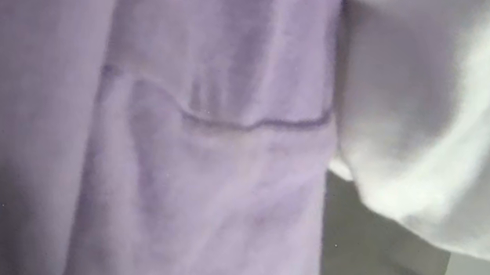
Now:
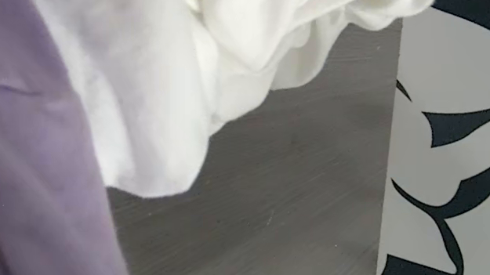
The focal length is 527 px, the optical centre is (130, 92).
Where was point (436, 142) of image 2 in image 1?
out of view
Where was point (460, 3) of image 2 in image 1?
out of view
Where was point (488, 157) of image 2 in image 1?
out of view
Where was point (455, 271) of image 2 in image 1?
out of view
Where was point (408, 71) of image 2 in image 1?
out of view
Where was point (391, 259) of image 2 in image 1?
out of view
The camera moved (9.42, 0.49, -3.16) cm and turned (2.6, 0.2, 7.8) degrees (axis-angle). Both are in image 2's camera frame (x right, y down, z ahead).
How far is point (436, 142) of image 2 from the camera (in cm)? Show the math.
Match in image 1: out of view, so can't triangulate
Estimated depth ≈ 68.2 cm
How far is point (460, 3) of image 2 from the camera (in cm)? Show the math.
Match in image 1: out of view, so can't triangulate
Estimated depth ≈ 66.2 cm
